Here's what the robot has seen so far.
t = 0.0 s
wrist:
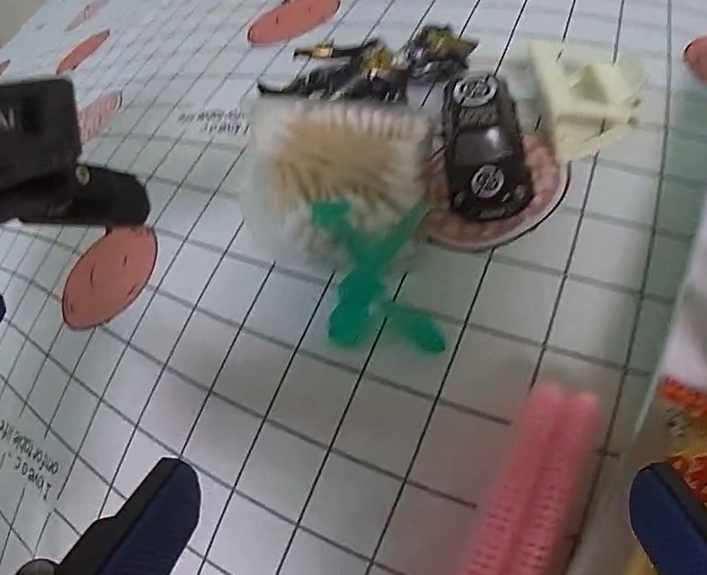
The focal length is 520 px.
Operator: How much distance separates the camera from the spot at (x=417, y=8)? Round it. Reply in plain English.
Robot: The depth of the spot at (x=417, y=8) is 29cm.
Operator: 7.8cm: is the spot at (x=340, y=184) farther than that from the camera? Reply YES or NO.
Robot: YES
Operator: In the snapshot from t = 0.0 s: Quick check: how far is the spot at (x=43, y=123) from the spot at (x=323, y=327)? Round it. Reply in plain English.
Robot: The estimated distance from the spot at (x=323, y=327) to the spot at (x=43, y=123) is 12cm.
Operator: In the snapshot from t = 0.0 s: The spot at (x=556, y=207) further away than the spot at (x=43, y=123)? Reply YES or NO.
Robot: YES
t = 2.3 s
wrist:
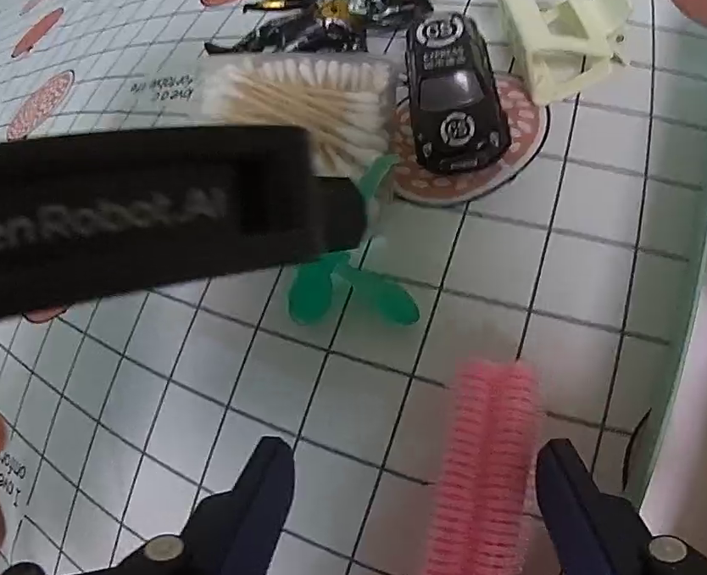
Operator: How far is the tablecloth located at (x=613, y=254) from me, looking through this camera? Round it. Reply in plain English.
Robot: The depth of the tablecloth located at (x=613, y=254) is 15cm.
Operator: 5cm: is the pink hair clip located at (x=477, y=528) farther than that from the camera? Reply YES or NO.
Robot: YES
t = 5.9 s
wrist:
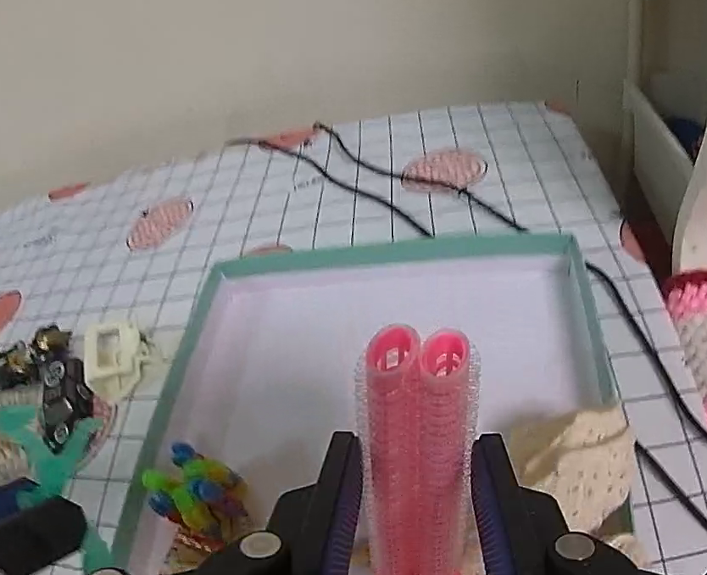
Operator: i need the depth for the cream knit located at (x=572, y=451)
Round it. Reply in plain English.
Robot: Along the camera's viewing axis, the cream knit located at (x=572, y=451) is 16cm out.
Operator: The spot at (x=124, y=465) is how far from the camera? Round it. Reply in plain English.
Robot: From the lens, the spot at (x=124, y=465) is about 27cm away.
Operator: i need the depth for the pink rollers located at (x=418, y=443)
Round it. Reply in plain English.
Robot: The z-distance from the camera to the pink rollers located at (x=418, y=443) is 11cm.
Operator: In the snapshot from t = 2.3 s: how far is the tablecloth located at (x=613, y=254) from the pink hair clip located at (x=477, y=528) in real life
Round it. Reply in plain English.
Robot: The distance separating the pink hair clip located at (x=477, y=528) and the tablecloth located at (x=613, y=254) is roughly 9cm.
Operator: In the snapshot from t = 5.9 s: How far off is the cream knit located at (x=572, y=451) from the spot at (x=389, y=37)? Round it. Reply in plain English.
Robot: The spot at (x=389, y=37) and the cream knit located at (x=572, y=451) sit about 45cm from each other.
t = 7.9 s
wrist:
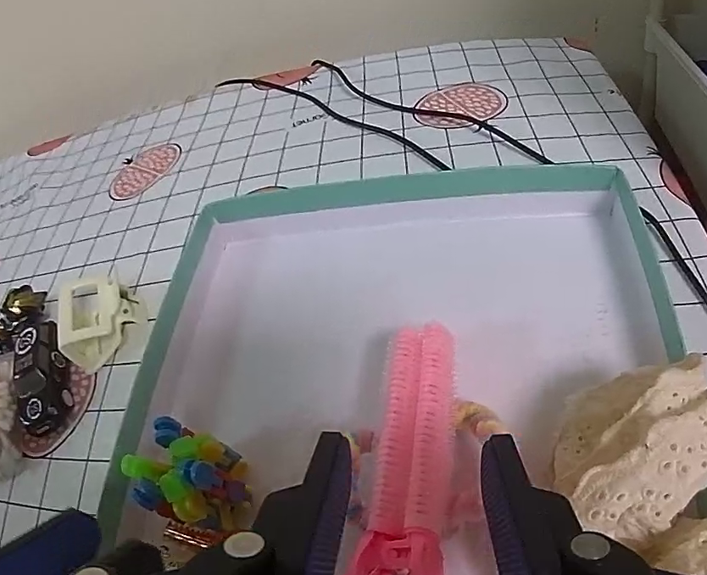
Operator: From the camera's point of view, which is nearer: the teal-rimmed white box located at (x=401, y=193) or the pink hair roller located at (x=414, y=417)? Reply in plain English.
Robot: In the comparison between the teal-rimmed white box located at (x=401, y=193) and the pink hair roller located at (x=414, y=417), the closer to the camera is the pink hair roller.
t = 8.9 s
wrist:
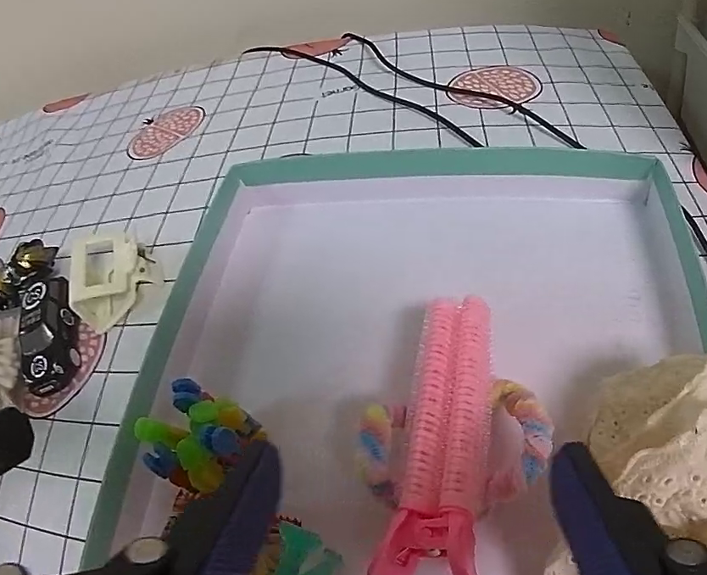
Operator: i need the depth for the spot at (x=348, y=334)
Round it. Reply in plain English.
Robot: Seen from the camera, the spot at (x=348, y=334) lies at a depth of 23cm.
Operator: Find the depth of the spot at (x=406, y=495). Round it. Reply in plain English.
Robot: From the viewpoint of this photo, the spot at (x=406, y=495) is 15cm away.
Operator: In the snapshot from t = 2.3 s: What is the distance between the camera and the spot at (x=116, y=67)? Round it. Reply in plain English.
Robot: From where the picture was taken, the spot at (x=116, y=67) is about 30cm away.
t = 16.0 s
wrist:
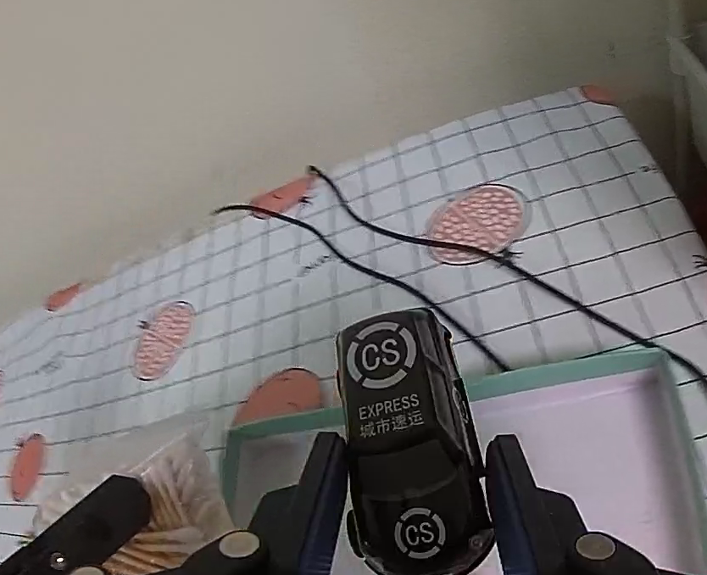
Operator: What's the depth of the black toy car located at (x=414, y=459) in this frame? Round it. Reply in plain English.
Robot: The camera sees the black toy car located at (x=414, y=459) at a depth of 11cm.
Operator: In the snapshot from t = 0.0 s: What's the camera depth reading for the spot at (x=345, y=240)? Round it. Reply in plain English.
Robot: The camera is separated from the spot at (x=345, y=240) by 18cm.
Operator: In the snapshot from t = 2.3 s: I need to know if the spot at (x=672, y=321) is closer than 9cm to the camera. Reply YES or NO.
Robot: NO
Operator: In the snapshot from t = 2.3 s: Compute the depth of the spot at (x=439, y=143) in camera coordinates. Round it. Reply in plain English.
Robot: The spot at (x=439, y=143) appears at a camera distance of 17cm.
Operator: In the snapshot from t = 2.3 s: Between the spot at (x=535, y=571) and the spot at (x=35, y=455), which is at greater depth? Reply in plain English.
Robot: Between the spot at (x=535, y=571) and the spot at (x=35, y=455), the object deeper in the scene is the spot at (x=35, y=455).
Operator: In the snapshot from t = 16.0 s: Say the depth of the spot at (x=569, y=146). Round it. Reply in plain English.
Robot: The spot at (x=569, y=146) has a depth from the camera of 33cm.
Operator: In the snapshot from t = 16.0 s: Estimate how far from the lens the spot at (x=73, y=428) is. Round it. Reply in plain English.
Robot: The estimated depth of the spot at (x=73, y=428) from the camera is 39cm.
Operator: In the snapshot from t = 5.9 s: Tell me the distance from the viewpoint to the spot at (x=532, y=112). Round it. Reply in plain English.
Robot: The range from the camera to the spot at (x=532, y=112) is 45cm.
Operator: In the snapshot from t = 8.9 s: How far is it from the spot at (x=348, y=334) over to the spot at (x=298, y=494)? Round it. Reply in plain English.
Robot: The distance separating the spot at (x=348, y=334) and the spot at (x=298, y=494) is roughly 7cm.
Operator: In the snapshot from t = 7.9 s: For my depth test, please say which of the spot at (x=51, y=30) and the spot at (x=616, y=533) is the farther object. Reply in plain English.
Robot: Of the pair the spot at (x=51, y=30) and the spot at (x=616, y=533), the one farther out is the spot at (x=51, y=30).
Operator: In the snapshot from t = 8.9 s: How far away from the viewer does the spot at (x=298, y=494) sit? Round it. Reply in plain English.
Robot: The scene depth at the spot at (x=298, y=494) is 19cm.
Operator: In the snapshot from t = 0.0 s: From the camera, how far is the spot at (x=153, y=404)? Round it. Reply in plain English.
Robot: From the lens, the spot at (x=153, y=404) is about 21cm away.
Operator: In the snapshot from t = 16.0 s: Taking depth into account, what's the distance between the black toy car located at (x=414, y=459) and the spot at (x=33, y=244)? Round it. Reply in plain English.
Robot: The vector from the black toy car located at (x=414, y=459) to the spot at (x=33, y=244) has a length of 60cm.
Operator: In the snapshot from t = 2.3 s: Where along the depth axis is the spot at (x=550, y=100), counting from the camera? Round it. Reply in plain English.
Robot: The z-distance from the camera to the spot at (x=550, y=100) is 17cm.
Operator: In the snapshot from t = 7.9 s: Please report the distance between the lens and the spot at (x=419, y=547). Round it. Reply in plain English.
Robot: The camera sees the spot at (x=419, y=547) at a depth of 14cm.
